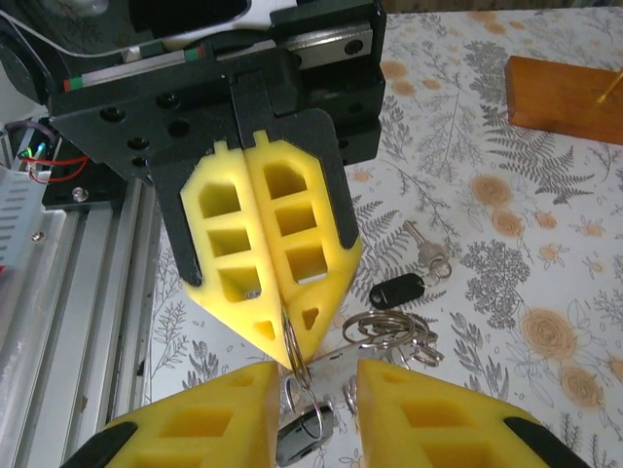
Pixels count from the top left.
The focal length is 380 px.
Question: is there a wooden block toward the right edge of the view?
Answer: Yes, upper right

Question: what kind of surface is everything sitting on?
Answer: White tabletop with a floral and fern print

Question: Give the true size of the object @ (399, 289) along its longest axis. Tell me briefly.
Answer: Roughly 47 mm.

Question: Teleop here, how wide is the object @ (399, 289) so I can set the jaws? Tell me briefly.
Answer: Close to 23 mm.

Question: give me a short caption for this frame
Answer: A yellow-fingered robot gripper holds a metal ring above a patterned table with keys on it.

